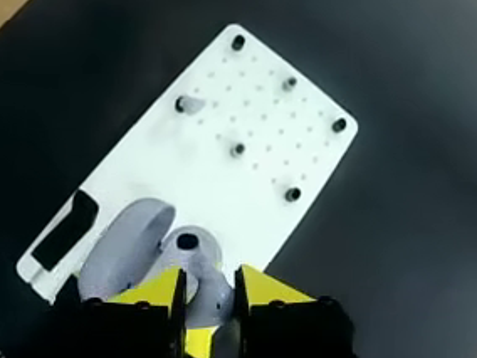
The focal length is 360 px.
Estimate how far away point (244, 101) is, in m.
0.314
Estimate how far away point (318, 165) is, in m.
0.311
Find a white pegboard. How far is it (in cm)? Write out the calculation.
Location: (177, 158)
Edge pixels: (122, 140), (266, 267)
Span in pixels = sqrt((266 - 122)^2 + (267 - 140)^2) = 192 px
True span: about 15.9 cm
Depth = focal length * true span / span in pixels = 360 * 15.9 / 192 = 29.8 cm
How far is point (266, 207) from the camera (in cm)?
29.4
